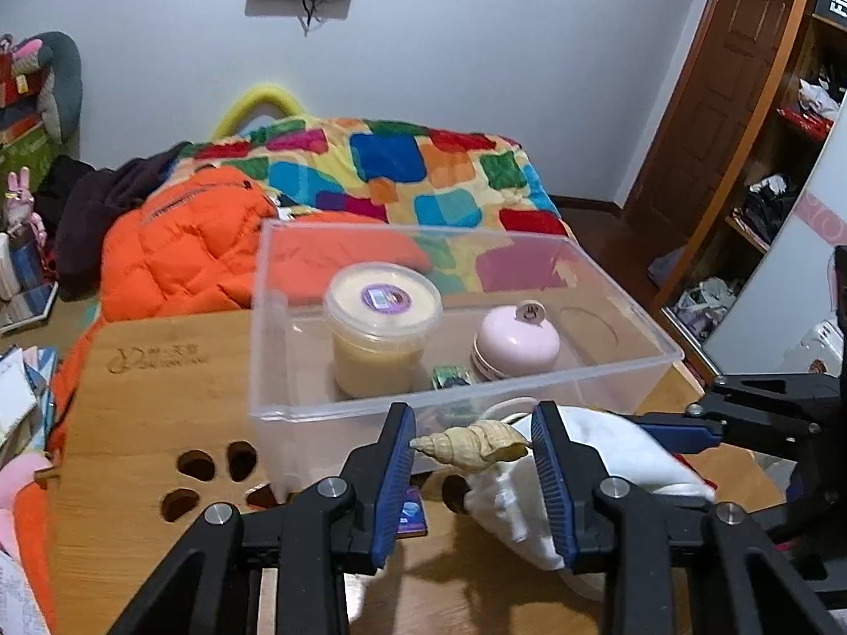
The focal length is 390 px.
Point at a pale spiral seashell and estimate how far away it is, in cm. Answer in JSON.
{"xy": [468, 445], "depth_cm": 11.0}
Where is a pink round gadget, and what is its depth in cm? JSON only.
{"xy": [516, 341], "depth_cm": 26.2}
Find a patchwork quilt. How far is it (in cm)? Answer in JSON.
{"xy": [399, 163], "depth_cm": 77.1}
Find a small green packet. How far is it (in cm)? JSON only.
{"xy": [451, 376], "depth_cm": 25.3}
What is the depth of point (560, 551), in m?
0.073
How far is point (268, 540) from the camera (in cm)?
6.2
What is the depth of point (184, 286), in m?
0.287
